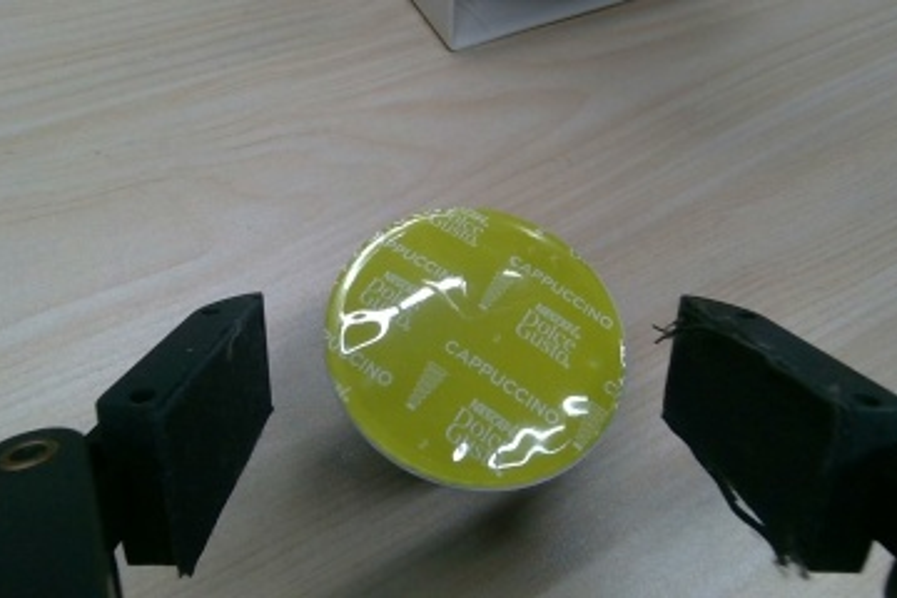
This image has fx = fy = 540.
| the yellow coffee pod distance from lens | 9.6 centimeters |
| the yellow coffee pod aperture needed | 5.2 centimeters |
